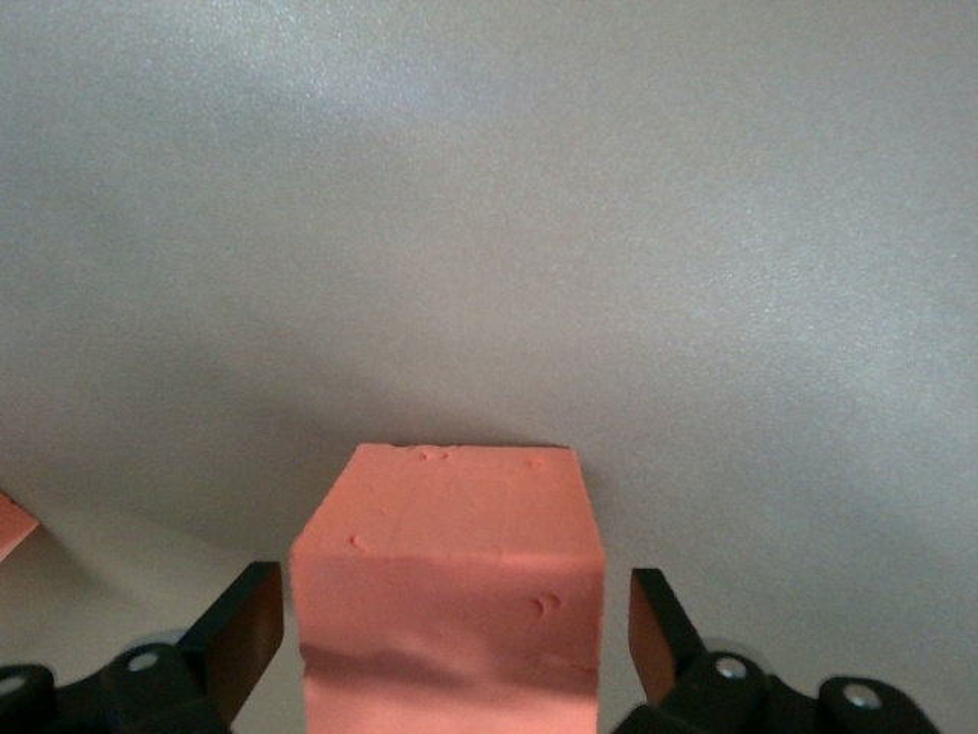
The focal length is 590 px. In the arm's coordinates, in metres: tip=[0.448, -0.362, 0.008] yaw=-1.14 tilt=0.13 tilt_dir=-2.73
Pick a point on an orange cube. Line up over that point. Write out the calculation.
Orange cube: at (446, 587)
Where the gripper would land: (456, 597)
Gap right in the picture ≈ 0.002 m
Gap up in the picture ≈ 0.031 m
Picture right, in the arm's axes = (cos(yaw), sin(yaw)) = (cos(-1.14), sin(-1.14)) = (0.418, -0.909)
Picture up, in the arm's axes = (-sin(yaw), cos(yaw)) = (0.909, 0.418)
Move = gap right · picture right + gap up · picture up = 0.002 · (0.418, -0.909) + 0.031 · (0.909, 0.418) = (0.029, 0.011) m
Goal = tip + move = (0.448, -0.362) + (0.029, 0.011) = (0.477, -0.351) m
Length of the move = √(0.029² + 0.011²) = 0.031 m
Lined up before the move (within 0.02 m)? 0.031 ≥ 0.02, so no
